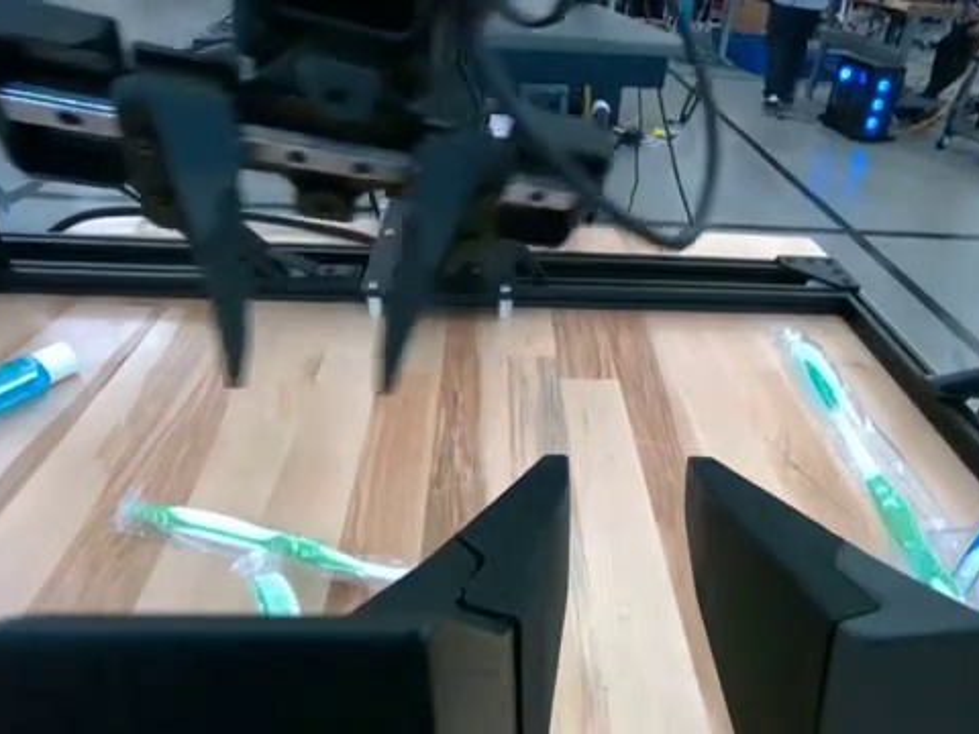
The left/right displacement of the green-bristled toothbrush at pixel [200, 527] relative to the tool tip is 8.1 inches to the left.
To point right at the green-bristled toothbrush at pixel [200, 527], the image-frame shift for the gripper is down.
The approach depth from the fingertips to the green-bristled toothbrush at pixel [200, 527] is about 8.0 inches.
